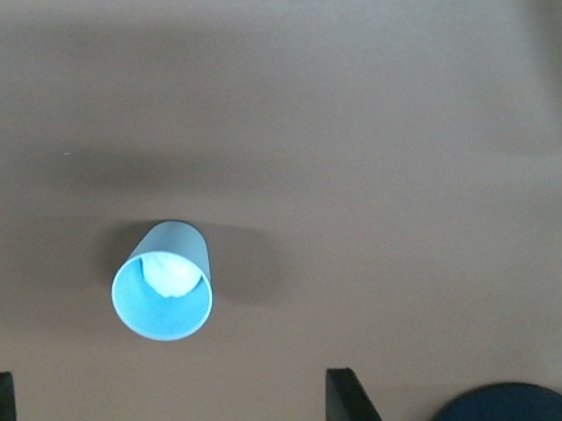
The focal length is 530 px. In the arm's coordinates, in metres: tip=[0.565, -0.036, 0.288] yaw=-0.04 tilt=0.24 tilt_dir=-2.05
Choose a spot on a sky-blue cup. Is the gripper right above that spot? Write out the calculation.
Sky-blue cup: pixel (163, 291)
Spot straight below the gripper: (225, 143)
Offset right in the image ≈ -0.051 m
Offset up in the image ≈ -0.124 m
Image right, in the arm's axes = (cos(yaw), sin(yaw)) = (cos(-0.04), sin(-0.04)) = (0.999, -0.040)
Image up, in the arm's axes = (-sin(yaw), cos(yaw)) = (0.040, 0.999)
Move = offset right × image right + offset up × image up = -0.051 × (0.999, -0.040) + (-0.124) × (0.040, 0.999) = (-0.056, -0.122) m
New position = tip + move = (0.565, -0.036) + (-0.056, -0.122) = (0.509, -0.158) m
Length of the move = √((-0.056)² + (-0.122)²) = 0.134 m
Lined up (within 0.02 m)? 0.134 ≥ 0.02, so no
